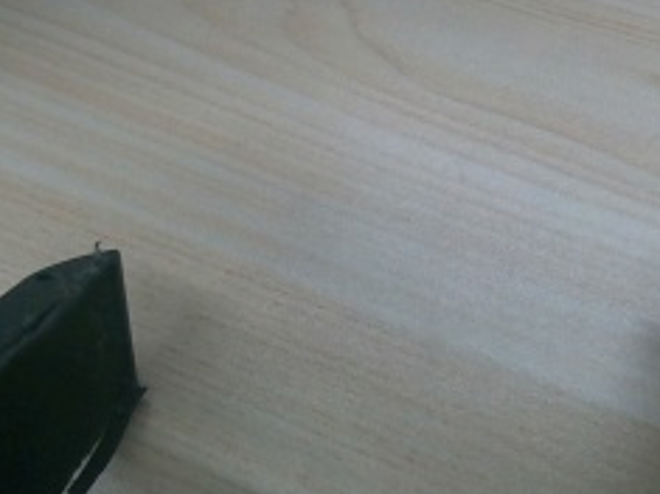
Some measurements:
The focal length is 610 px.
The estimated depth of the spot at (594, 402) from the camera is 9.3 cm.
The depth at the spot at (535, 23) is 12.8 cm.
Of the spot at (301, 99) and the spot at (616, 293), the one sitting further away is the spot at (301, 99).
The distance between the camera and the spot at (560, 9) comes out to 13.0 cm.
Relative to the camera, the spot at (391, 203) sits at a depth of 11.1 cm.
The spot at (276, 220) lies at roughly 11.1 cm from the camera.
